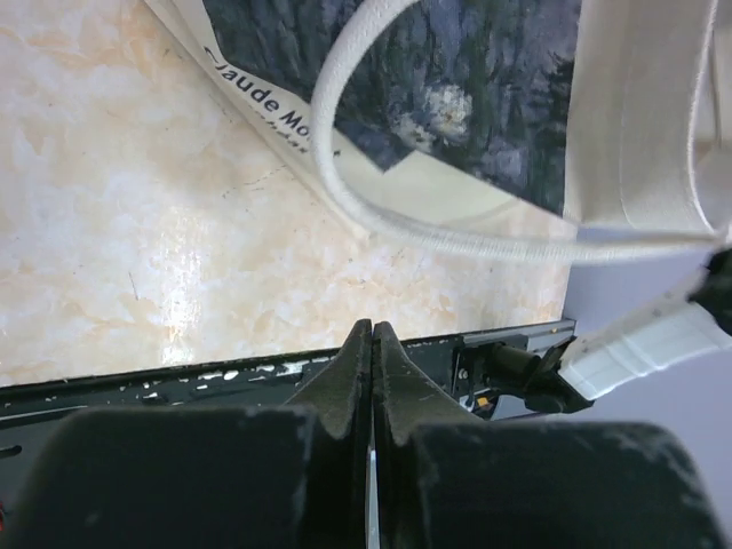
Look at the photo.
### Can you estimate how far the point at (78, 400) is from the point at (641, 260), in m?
0.843 meters or so.

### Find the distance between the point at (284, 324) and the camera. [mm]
It's 384 millimeters away.

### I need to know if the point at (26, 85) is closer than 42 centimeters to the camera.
yes

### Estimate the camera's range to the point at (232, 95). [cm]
Depth: 31.0 centimeters.

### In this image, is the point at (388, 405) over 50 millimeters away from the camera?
yes

